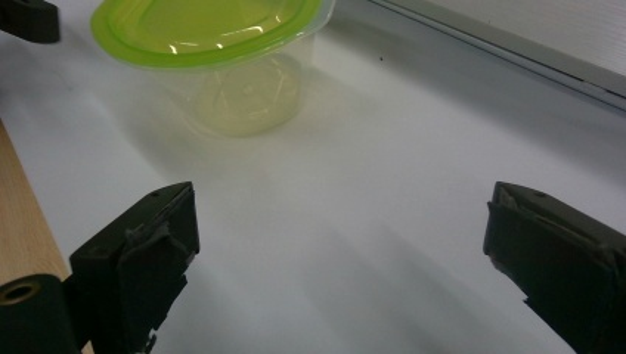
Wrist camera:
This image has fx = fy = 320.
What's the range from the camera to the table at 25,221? 16.4 centimetres
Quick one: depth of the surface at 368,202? 14.9 centimetres
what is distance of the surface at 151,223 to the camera 6.7 centimetres
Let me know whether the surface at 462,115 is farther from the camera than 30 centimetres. no
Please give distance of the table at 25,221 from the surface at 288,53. 17.4 centimetres
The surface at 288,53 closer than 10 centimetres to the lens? no
